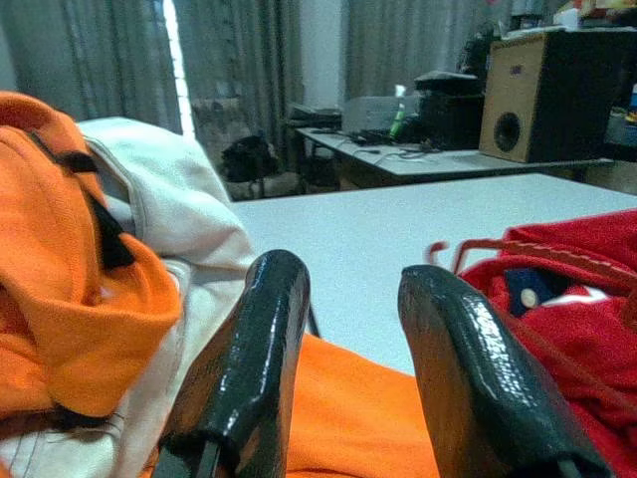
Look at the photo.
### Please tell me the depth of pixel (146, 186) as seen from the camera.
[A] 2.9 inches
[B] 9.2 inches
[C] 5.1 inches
B

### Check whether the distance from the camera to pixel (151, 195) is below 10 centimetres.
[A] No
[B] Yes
A

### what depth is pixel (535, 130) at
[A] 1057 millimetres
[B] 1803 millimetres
A

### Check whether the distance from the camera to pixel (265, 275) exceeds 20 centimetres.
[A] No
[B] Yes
A

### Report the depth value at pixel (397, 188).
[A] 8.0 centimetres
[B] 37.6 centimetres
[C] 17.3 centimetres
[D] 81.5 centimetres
D

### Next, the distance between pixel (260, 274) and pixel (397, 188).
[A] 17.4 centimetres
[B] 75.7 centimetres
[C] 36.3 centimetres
B

